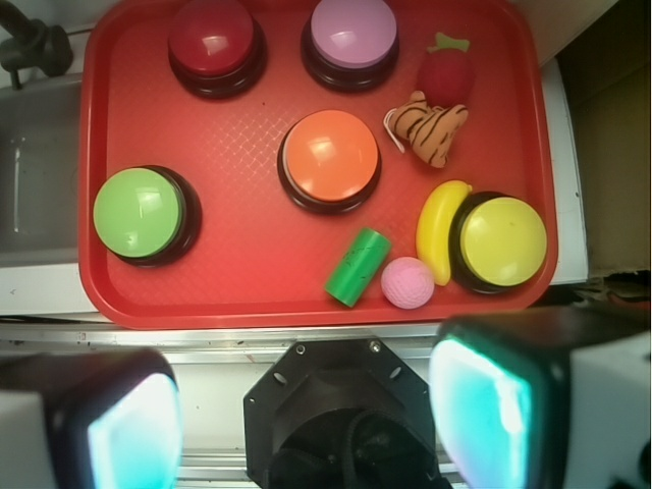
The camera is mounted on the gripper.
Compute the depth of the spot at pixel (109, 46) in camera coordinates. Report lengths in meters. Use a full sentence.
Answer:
The distance between the lens and the spot at pixel (109, 46) is 0.290 meters.
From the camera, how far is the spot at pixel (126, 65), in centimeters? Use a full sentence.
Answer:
The distance between the lens and the spot at pixel (126, 65) is 29.3 centimeters.
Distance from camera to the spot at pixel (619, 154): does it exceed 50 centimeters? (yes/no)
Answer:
No
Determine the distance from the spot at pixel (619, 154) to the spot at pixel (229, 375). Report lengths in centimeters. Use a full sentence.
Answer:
The distance from the spot at pixel (619, 154) to the spot at pixel (229, 375) is 39.6 centimeters.
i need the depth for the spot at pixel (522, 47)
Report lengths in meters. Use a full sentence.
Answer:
In this image, the depth of the spot at pixel (522, 47) is roughly 0.289 meters.
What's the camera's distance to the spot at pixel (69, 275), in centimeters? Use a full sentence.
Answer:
The depth of the spot at pixel (69, 275) is 28.4 centimeters.
